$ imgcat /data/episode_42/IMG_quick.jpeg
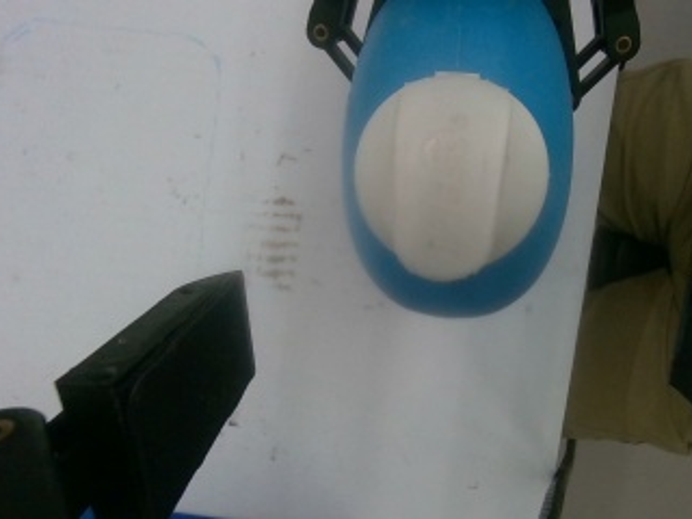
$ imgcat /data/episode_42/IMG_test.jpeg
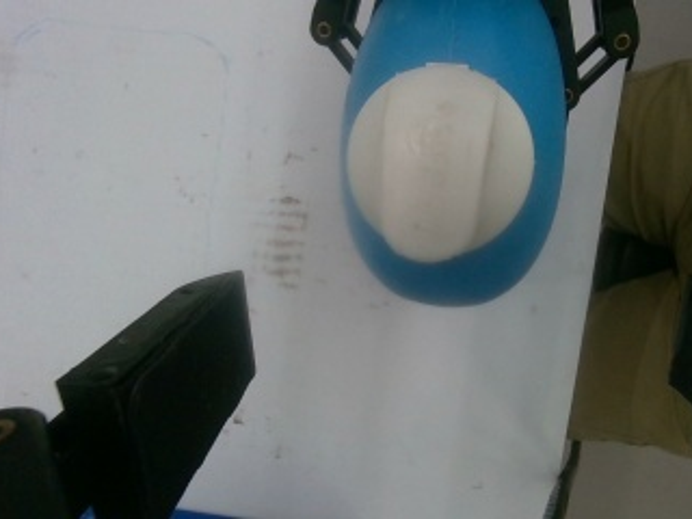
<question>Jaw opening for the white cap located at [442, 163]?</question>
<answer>3.1 cm.</answer>
